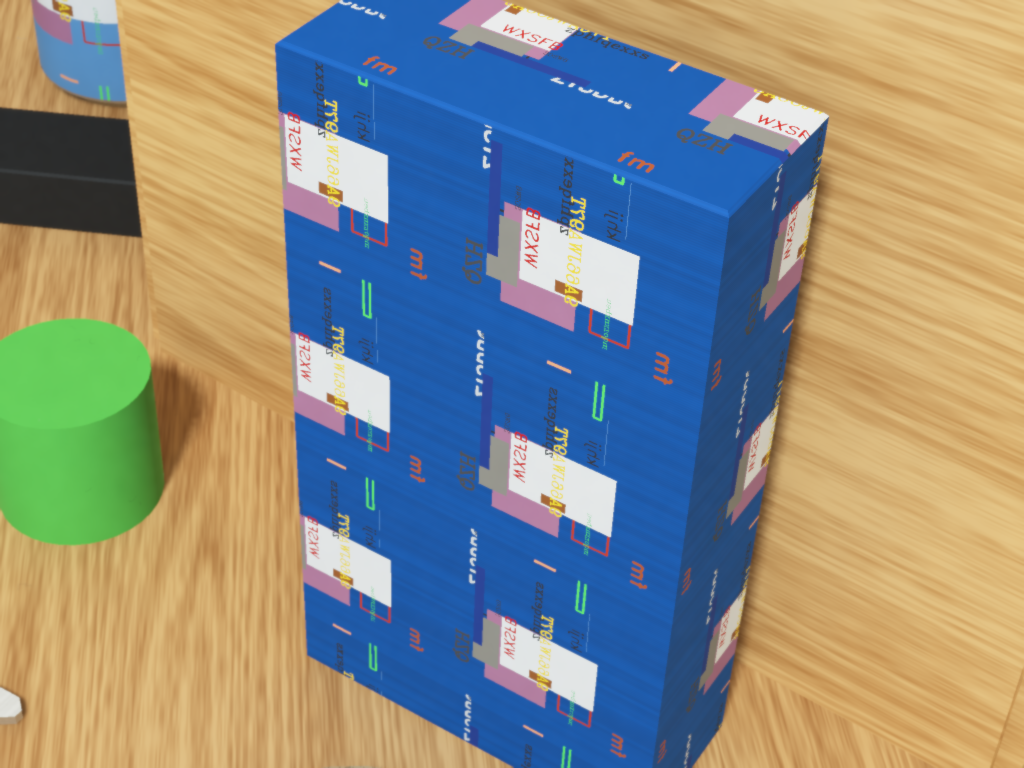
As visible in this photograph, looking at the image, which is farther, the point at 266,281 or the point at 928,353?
the point at 266,281

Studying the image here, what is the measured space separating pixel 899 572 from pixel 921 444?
0.04 meters

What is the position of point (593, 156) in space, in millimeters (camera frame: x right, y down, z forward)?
(14, -39, 310)

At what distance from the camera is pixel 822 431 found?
0.39 meters

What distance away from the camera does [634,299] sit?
32.1cm

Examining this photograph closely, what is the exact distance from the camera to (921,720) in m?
0.42

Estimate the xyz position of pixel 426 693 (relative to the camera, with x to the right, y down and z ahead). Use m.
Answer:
(-0.020, 0.072, 0.426)

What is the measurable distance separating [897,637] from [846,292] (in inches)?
3.52

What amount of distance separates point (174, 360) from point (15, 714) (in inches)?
5.31

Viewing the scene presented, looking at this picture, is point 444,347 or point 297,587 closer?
point 444,347

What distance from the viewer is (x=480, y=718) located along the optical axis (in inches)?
16.50

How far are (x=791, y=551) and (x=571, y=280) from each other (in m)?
0.12

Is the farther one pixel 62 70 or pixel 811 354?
pixel 62 70

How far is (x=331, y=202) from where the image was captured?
0.35m

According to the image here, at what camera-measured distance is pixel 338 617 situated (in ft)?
1.41

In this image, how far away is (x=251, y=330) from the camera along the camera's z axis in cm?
50.0

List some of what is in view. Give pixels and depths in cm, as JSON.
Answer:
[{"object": "box", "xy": [533, 368], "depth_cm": 34.5}]

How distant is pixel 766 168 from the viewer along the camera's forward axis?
0.31 m
